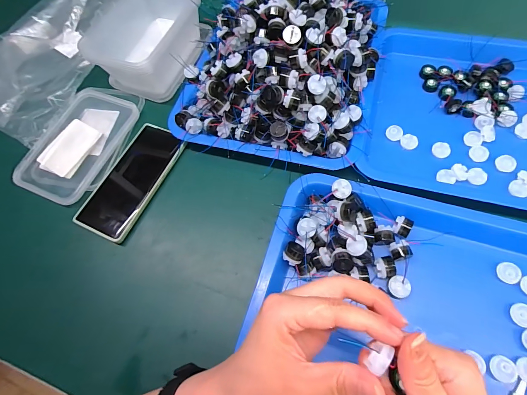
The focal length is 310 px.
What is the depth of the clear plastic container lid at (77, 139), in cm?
44.0
